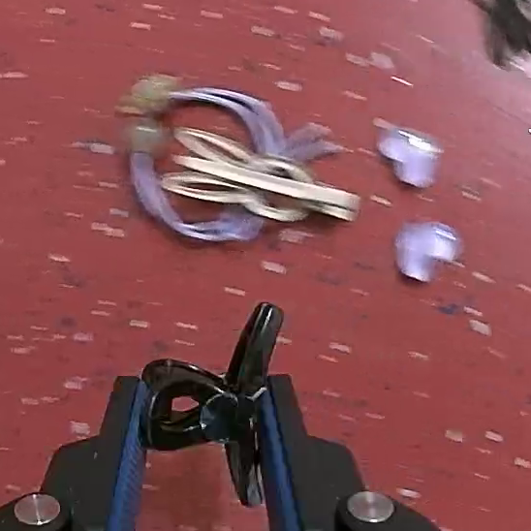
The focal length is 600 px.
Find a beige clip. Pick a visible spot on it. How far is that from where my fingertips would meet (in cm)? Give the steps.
Where the fingertips would meet: pixel (203, 410), depth ≈ 12.9 cm
Beige clip: pixel (222, 173), depth ≈ 18.2 cm
Ahead = object depth − fingertip depth = 18.2 − 12.9 = 5.3 cm
Right of the fingertips ≈ 0.6 cm
Down from the fingertips ≈ -5.9 cm
Straight-line distance = √(ahead² + right² + down²) = √(5.3² + 0.6² + (-5.9)²) = 8.0 cm
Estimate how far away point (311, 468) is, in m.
0.084
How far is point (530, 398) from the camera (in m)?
0.154
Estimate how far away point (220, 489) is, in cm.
17.9
